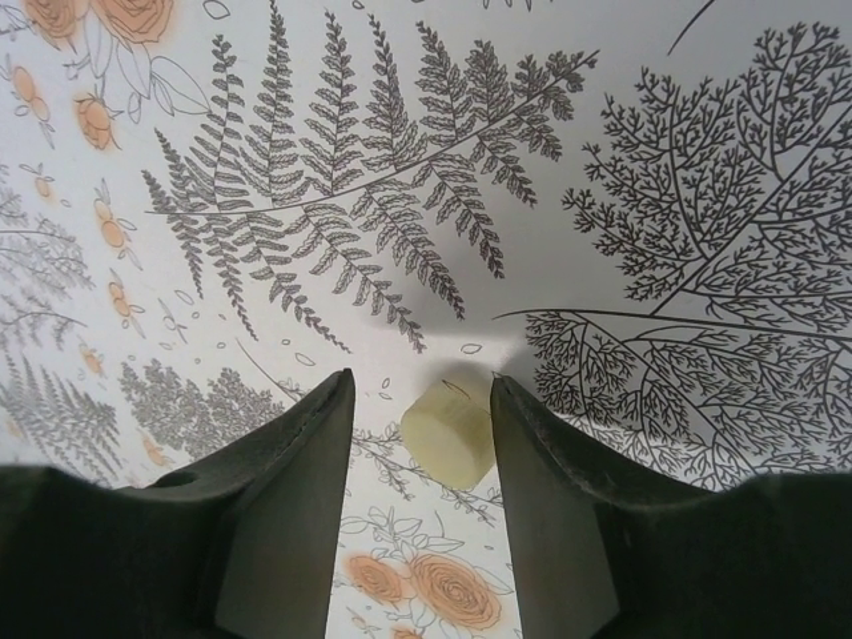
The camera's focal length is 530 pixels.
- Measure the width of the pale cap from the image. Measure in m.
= 0.029
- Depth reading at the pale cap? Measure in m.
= 0.151
